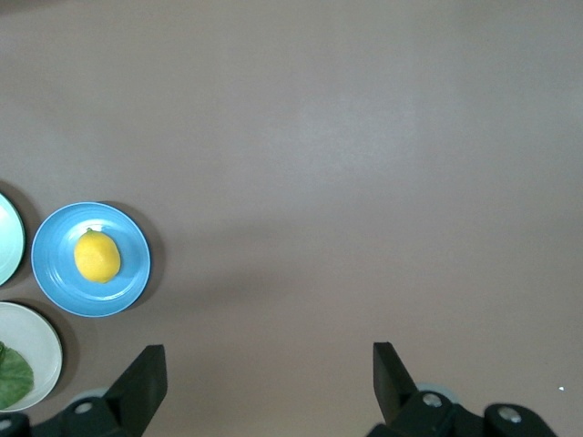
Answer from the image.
If the lemon located at x=97, y=261 were shoved to the right across the picture, would it head toward the middle or the edge? the middle
Reading the picture as a north-up map, is the lemon located at x=97, y=261 further north than the lettuce located at x=16, y=378? yes
Tearing strips off a print of this image starting at its top, which of the lemon located at x=97, y=261 or the lettuce located at x=16, y=378 is torn away first? the lemon
Looking at a transparency of this image from the side where it reads correctly, is the lemon located at x=97, y=261 to the left or right? left
If the robot was trying to centre the lettuce located at x=16, y=378, did its aim overshoot to the left? no
